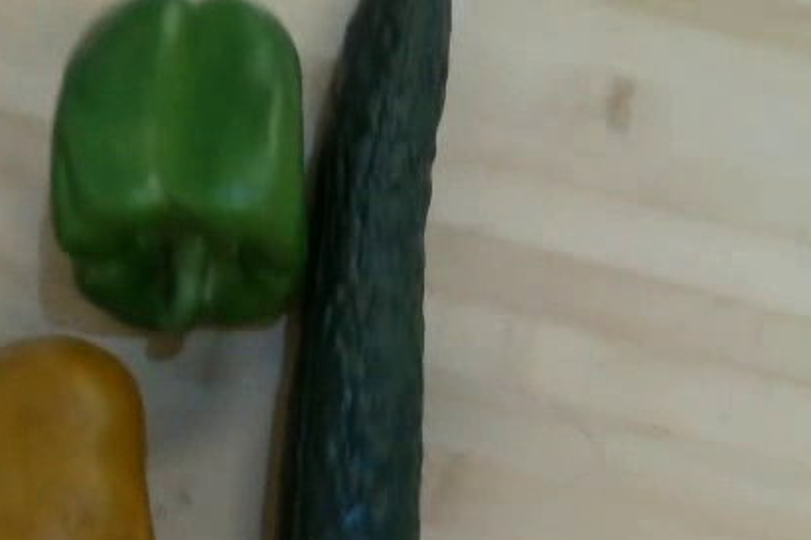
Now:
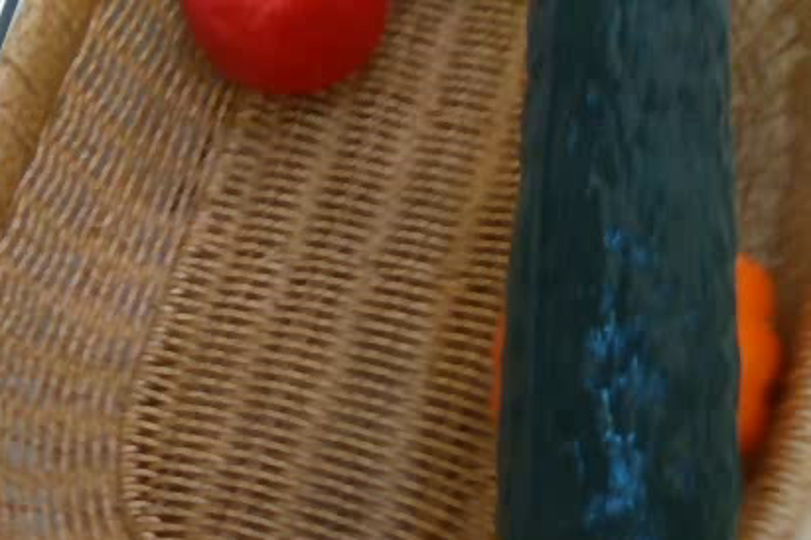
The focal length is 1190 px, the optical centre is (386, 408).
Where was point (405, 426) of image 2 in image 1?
out of view
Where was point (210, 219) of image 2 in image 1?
out of view
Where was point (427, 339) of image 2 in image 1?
out of view
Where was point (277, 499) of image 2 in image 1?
out of view
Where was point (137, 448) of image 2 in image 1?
out of view
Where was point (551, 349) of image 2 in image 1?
moved
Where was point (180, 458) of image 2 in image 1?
out of view
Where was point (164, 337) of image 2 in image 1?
out of view
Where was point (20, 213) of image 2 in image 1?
out of view
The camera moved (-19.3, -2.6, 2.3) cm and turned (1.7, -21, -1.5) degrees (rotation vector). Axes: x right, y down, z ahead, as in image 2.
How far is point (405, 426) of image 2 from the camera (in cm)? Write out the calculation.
In image 1: out of view, so can't triangulate
Depth ≈ 38.3 cm
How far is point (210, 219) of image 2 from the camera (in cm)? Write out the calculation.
In image 1: out of view, so can't triangulate
Depth ≈ 42.4 cm
